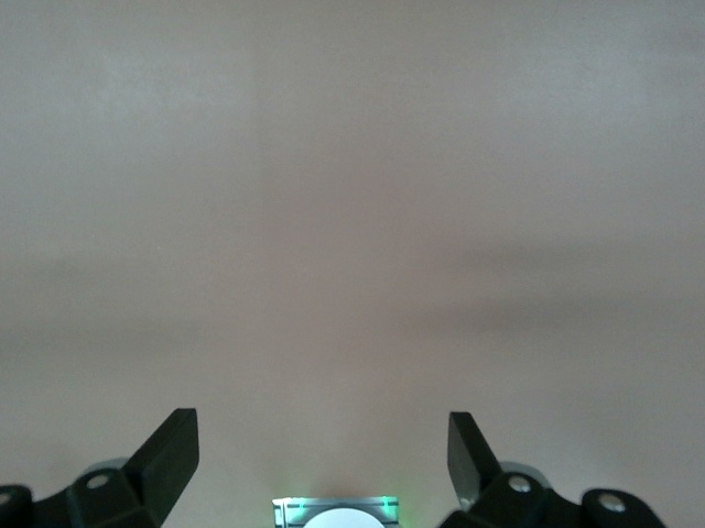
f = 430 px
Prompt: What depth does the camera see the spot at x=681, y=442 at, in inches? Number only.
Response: 25.2

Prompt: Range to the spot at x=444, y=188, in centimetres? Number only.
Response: 53.7

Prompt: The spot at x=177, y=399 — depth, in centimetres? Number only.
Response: 60.9

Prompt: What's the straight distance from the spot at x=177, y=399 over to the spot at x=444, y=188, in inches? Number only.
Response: 18.6

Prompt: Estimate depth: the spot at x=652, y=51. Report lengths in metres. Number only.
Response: 0.500

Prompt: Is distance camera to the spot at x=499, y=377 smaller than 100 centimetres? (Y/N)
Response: Y

